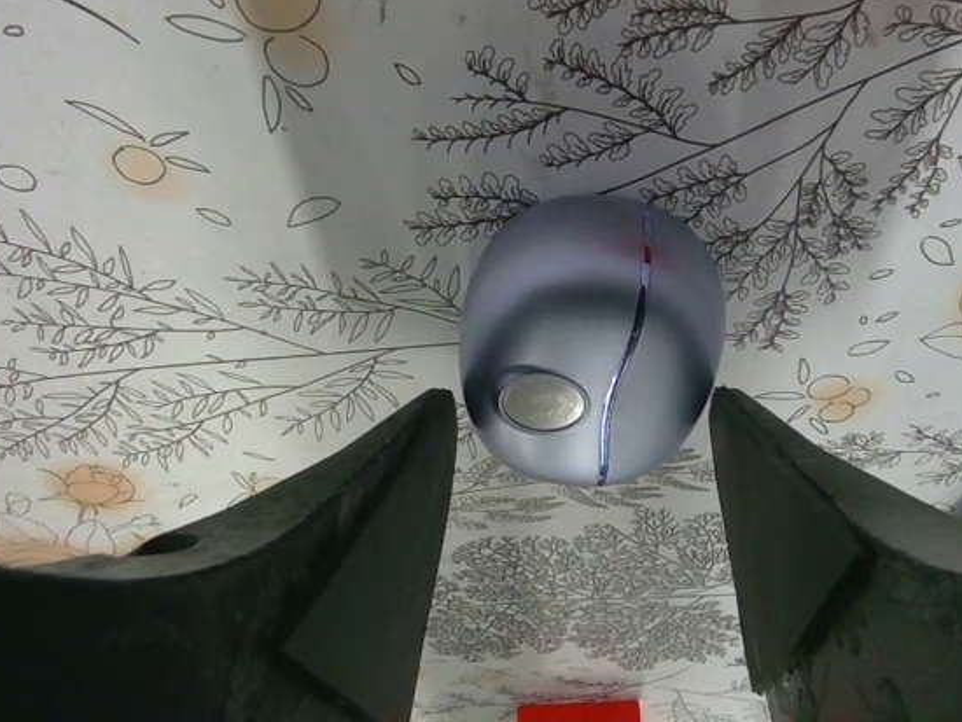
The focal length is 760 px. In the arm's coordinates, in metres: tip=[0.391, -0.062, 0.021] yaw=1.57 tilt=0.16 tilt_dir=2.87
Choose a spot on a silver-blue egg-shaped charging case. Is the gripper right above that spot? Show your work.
Silver-blue egg-shaped charging case: at (586, 341)
Where the gripper would land: (582, 403)
Gap right in the image ~ 0.001 m
Gap up in the image ~ 0.024 m
Image right, in the arm's axes = (cos(yaw), sin(yaw)) = (cos(1.57), sin(1.57)) = (0.001, 1.000)
Image up, in the arm's axes = (-sin(yaw), cos(yaw)) = (-1.000, 0.001)
Move = gap right * image right + gap up * image up = 0.001 * (0.001, 1.000) + 0.024 * (-1.000, 0.001) = (-0.024, 0.001) m
Goal = tip + move = (0.391, -0.062) + (-0.024, 0.001) = (0.367, -0.061) m
Distance to move = sqrt((-0.024)**2 + 0.001**2) = 0.024 m
Lined up (within 0.02 m)? 0.024 >= 0.02, so no
